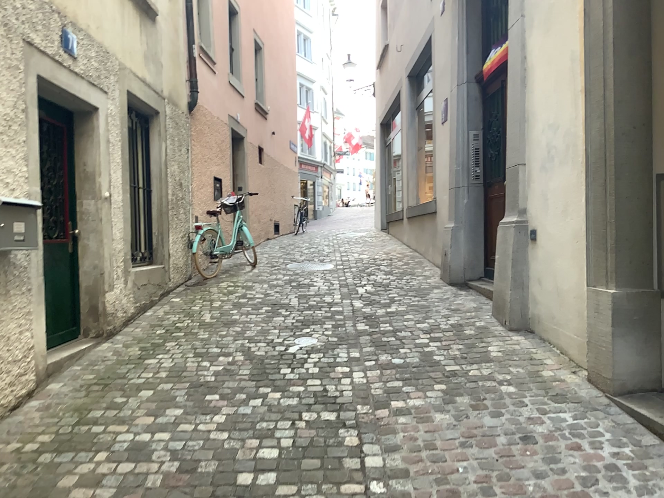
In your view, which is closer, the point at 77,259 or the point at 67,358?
the point at 67,358

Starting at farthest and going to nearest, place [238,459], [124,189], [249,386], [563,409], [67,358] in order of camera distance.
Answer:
[124,189] → [67,358] → [249,386] → [563,409] → [238,459]

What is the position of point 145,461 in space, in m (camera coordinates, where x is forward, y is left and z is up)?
(2.57, 0.84, -0.99)

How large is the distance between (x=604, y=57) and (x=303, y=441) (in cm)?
269

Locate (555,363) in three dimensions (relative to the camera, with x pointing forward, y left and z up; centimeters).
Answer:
(365, -151, -75)

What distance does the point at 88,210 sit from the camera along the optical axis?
4.52 meters

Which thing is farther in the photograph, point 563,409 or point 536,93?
point 536,93

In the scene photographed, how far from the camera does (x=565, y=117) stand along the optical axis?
12.2ft

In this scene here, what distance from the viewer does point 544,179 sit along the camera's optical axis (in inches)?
161

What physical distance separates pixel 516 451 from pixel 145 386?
2220 mm

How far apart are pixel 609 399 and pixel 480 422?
0.79 m

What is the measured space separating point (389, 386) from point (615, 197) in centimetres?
171

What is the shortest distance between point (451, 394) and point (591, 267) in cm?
111

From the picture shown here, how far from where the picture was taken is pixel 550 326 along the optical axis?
403 cm

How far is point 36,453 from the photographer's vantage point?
8.65ft

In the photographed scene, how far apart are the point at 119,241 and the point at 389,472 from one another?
3.34 metres

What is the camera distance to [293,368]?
379cm

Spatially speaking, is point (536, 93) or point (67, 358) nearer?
point (67, 358)

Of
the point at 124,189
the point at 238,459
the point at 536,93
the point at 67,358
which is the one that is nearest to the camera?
the point at 238,459

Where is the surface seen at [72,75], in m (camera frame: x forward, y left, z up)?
(3.94, 1.81, 1.24)

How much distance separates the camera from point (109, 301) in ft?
15.2

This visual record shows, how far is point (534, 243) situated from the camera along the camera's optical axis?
14.2 ft

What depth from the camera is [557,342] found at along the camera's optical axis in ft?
12.9
